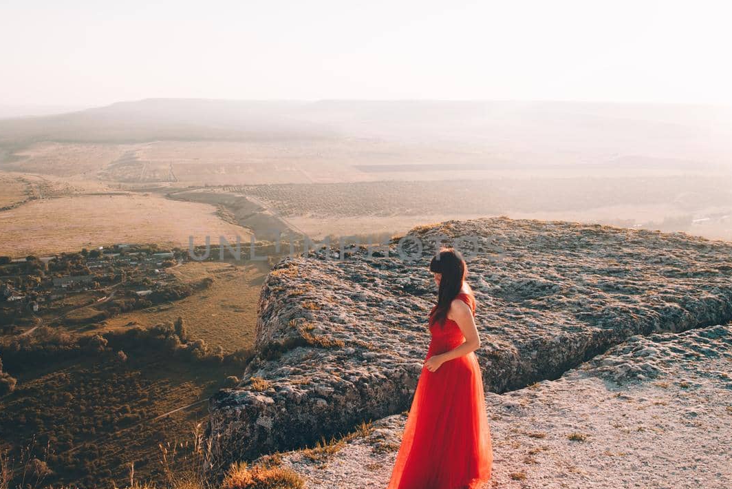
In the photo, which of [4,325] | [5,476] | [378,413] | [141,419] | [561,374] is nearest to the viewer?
[5,476]

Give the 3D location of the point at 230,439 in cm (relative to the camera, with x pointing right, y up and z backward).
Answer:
(-151, -216, -617)

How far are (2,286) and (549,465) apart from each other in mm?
58256

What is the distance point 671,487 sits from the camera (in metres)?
5.30

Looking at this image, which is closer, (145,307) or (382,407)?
(382,407)

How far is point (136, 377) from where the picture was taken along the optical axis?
3696 cm

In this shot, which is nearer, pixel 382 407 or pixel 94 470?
pixel 382 407

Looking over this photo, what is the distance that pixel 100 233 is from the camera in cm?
7295

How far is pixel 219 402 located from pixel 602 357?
541cm

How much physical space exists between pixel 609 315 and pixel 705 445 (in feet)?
10.6

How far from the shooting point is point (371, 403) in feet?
22.8

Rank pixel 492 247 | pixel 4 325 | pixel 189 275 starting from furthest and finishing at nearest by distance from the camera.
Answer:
pixel 189 275
pixel 4 325
pixel 492 247

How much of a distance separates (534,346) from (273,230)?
72.2m

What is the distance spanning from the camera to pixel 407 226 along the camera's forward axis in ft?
255

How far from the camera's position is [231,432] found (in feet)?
20.3

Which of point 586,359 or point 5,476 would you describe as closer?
point 5,476

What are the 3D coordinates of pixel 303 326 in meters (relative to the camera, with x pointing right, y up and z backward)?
(-0.91, -1.18, -8.07)

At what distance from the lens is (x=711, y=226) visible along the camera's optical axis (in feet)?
254

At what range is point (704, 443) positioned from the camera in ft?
19.8

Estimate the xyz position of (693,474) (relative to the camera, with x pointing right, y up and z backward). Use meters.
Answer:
(3.10, -2.19, -5.48)

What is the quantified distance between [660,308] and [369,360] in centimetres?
515

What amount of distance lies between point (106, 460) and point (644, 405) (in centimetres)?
2773

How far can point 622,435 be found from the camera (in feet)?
20.7
